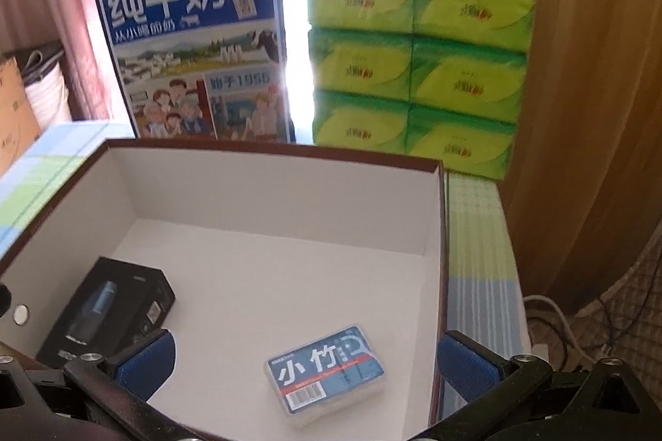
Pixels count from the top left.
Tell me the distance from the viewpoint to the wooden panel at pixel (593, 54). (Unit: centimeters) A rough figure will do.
Somewhere near 42 centimeters.
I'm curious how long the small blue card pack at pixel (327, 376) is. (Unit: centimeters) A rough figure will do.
About 8 centimeters, I think.
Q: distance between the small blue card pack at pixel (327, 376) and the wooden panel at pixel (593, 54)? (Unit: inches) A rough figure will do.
About 22 inches apart.
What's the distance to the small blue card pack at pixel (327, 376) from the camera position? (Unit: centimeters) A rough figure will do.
That's 28 centimeters.
